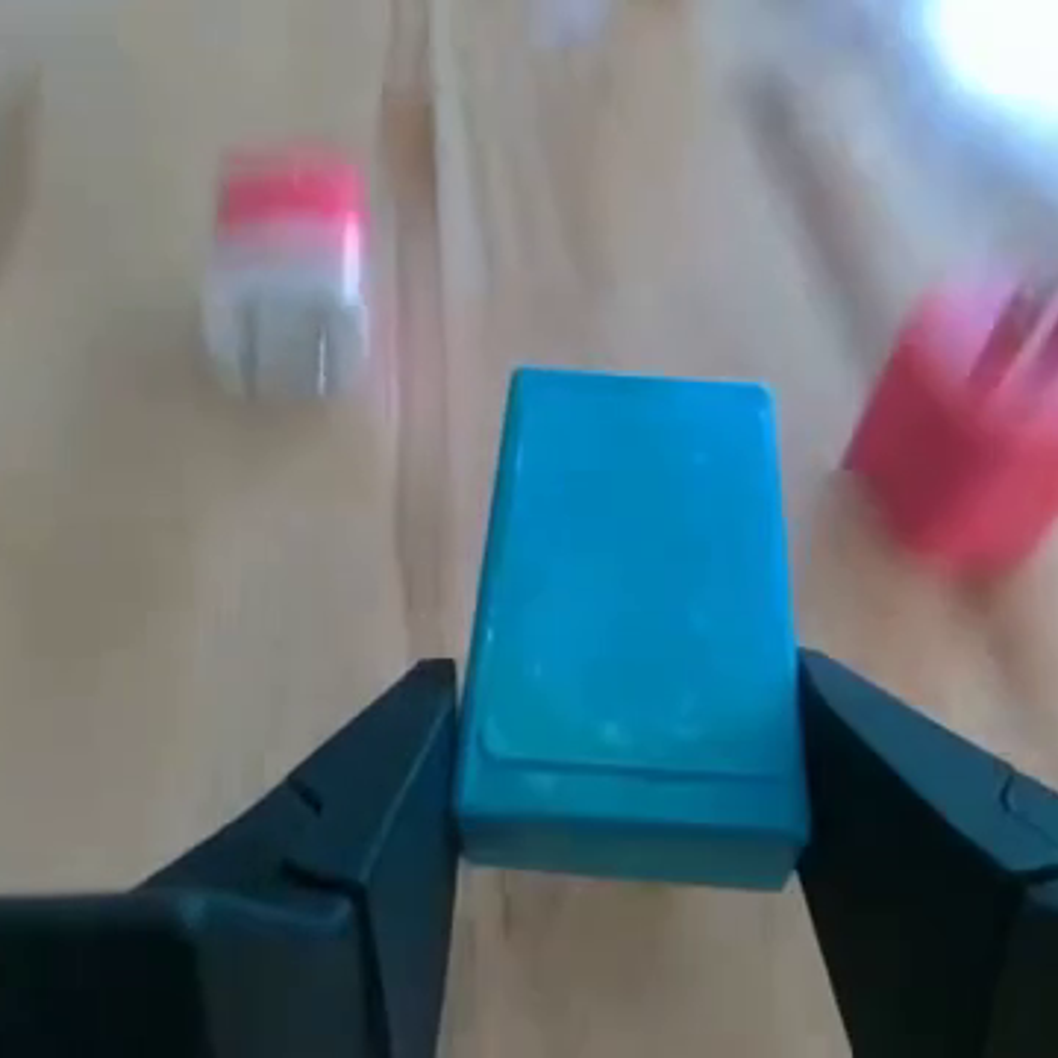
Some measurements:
the blue block near 630,615 breadth (centimeters): 3.2
the blue block near 630,615 z-depth (centimeters): 9.7
